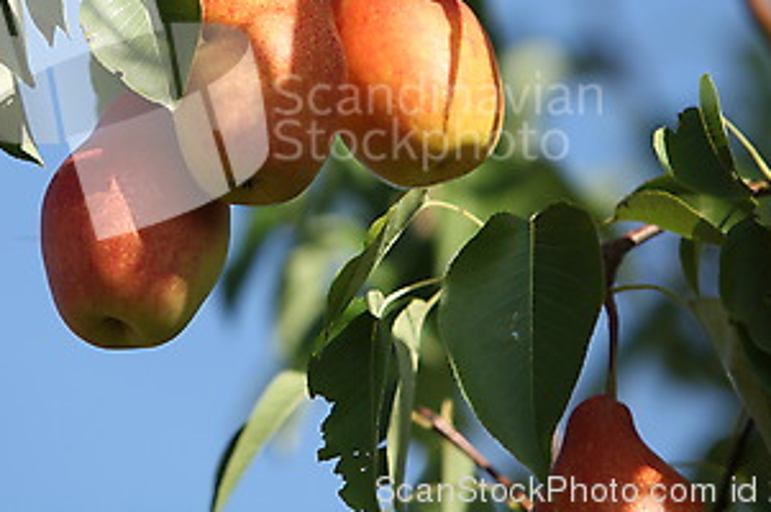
Query: Checking: how far is the cluster of pears at (x=265, y=124) from my camera right now? Use m.
Result: Approximately 0.816 metres.
Query: how far between the cluster of pears at (x=265, y=124) and the green leaf at (x=523, y=323)
Use m.
Result: Best guess: 0.096 metres.
Query: Give me the depth of the green leaf at (x=523, y=323). Use m.
Result: Looks like 0.825 metres.
Query: Distance of the pear at (x=262, y=70) from the lens? Use m.
Result: Maybe 0.819 metres.
Query: depth from camera for the point at (x=482, y=116)
Use m.
Result: About 0.885 metres from the camera.
Query: At what distance from the camera does the point at (x=365, y=37) appear? Use m.
Result: Maybe 0.877 metres.
Query: Need depth of the point at (x=544, y=354) from the camera. Use m.
Result: The depth is 0.817 metres.
Query: Between the point at (x=365, y=37) and the pear at (x=262, y=70), what's the distance? Use m.
Result: It's about 0.067 metres.
